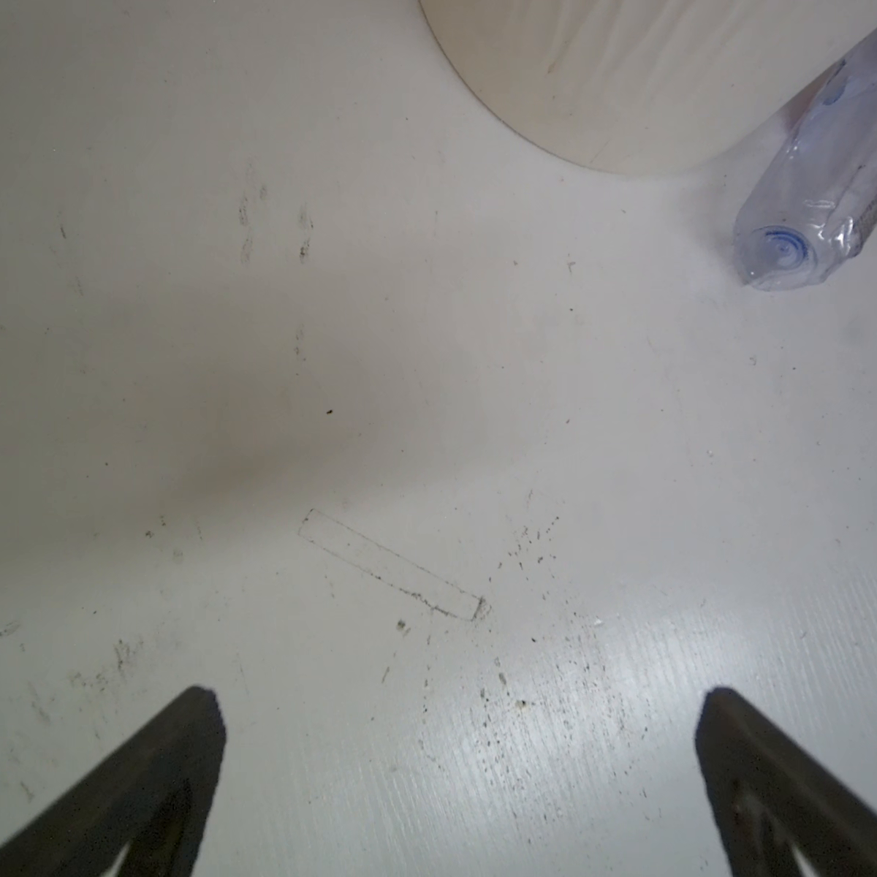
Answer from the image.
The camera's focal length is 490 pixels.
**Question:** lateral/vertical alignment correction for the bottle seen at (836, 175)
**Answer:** Correction is 167 millimetres to the right and 87 millimetres up.

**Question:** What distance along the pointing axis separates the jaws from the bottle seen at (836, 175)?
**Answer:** Still 181 millimetres.

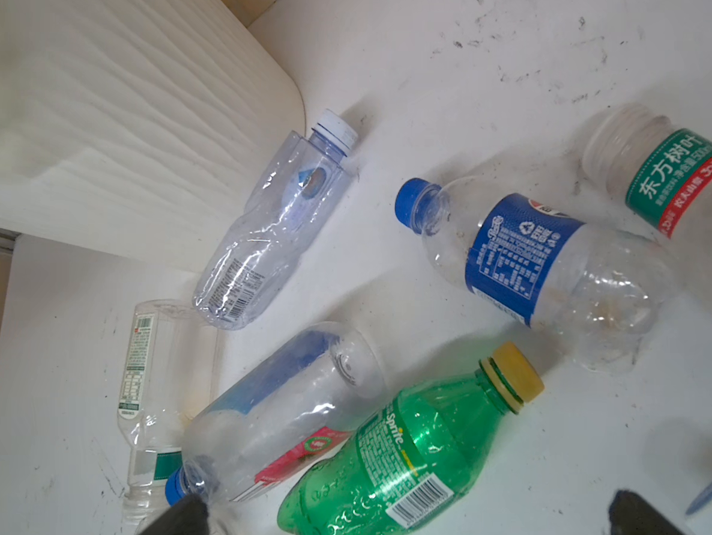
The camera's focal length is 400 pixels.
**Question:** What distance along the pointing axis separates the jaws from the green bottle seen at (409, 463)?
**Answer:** Still 80 millimetres.

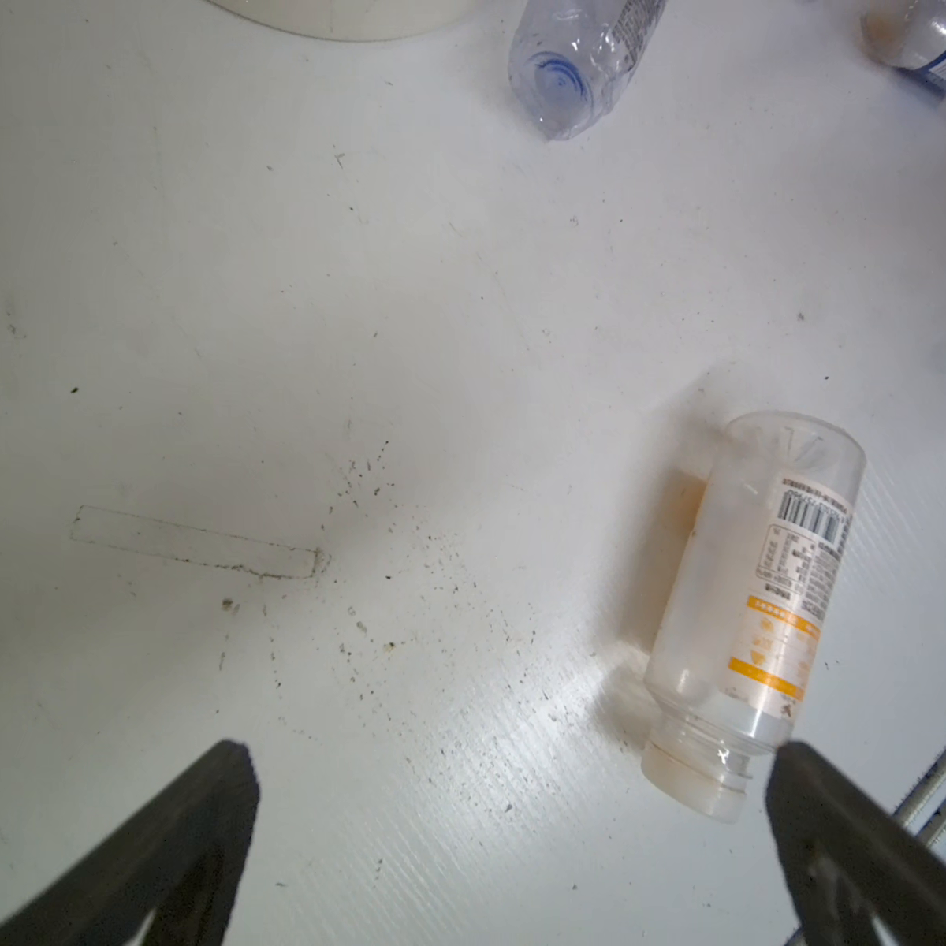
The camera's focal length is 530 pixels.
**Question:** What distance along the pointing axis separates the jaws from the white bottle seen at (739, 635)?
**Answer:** Still 84 millimetres.

